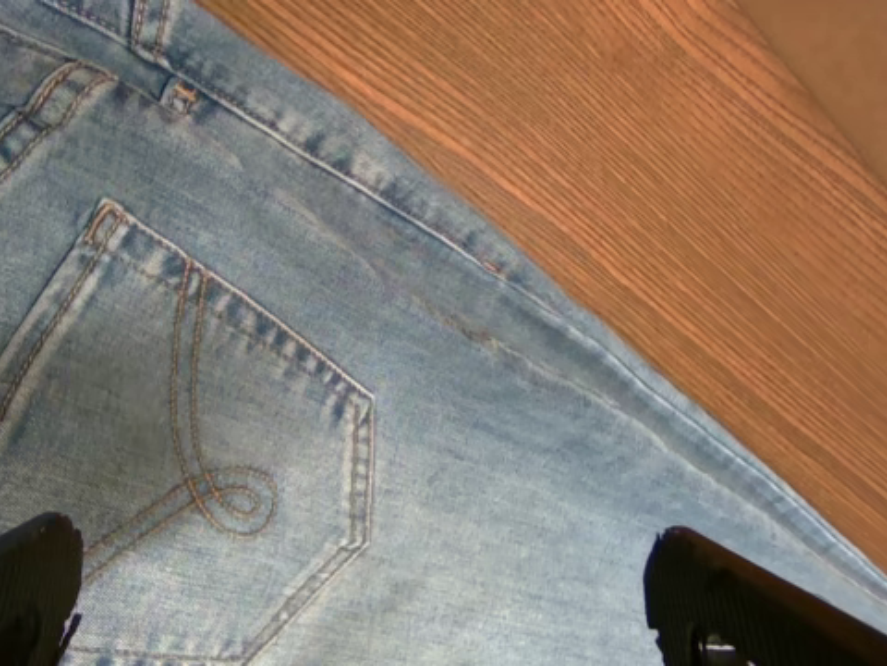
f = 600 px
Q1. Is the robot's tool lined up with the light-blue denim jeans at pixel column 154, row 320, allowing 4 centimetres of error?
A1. No

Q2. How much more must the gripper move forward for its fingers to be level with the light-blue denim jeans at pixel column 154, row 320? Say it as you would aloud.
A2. Thirteen centimetres

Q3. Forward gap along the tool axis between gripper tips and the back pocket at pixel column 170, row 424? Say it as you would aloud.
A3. Eleven centimetres

